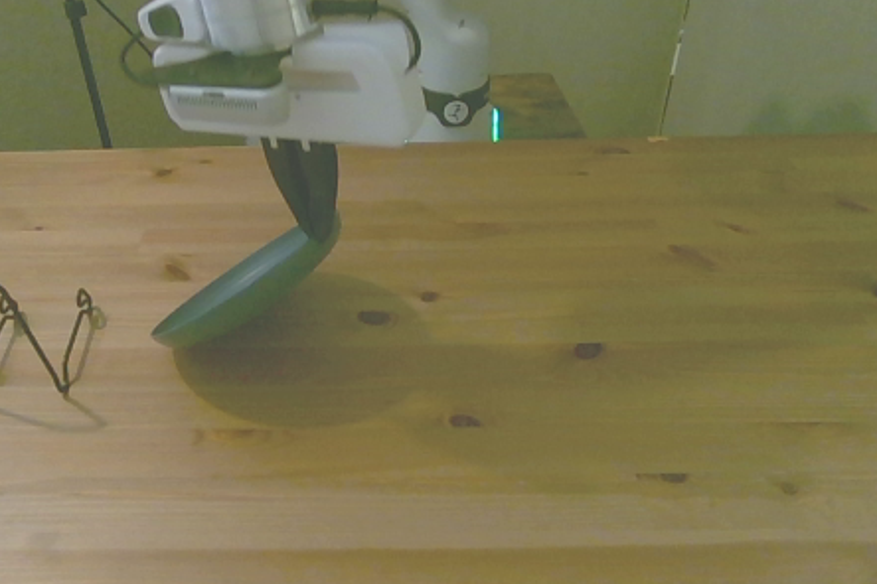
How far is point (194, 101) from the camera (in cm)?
56.2
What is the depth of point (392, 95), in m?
0.476
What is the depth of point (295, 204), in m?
0.585
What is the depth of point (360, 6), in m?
0.466
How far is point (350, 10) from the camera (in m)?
0.470
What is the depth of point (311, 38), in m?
0.483
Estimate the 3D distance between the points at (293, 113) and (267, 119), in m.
0.024
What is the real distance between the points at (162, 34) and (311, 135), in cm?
12.1
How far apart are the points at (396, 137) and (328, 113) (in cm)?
4.9
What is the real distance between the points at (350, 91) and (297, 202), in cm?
12.3
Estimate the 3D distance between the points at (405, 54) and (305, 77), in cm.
7.2
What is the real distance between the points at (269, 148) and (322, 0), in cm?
12.3
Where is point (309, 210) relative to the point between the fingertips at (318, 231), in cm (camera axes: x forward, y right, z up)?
-2.5, -0.7, 1.8
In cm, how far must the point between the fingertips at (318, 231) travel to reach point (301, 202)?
3.5
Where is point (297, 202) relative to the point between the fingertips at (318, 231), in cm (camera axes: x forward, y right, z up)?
-2.4, -1.6, 2.4
